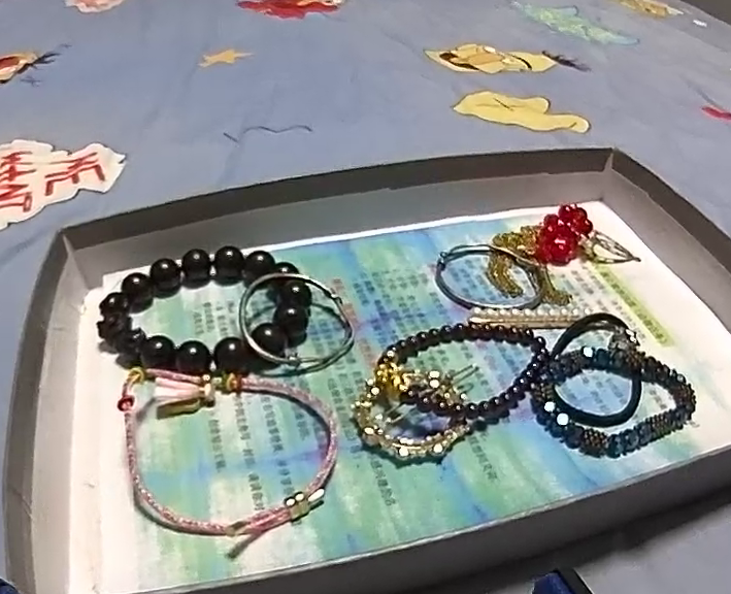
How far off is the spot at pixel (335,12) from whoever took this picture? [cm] 68.3 cm.
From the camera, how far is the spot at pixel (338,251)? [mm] 303 mm.
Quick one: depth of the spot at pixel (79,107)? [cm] 46.1 cm.
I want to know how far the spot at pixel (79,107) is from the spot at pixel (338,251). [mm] 297 mm.
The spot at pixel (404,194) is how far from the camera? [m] 0.313 m.
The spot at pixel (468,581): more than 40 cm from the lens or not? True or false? False.
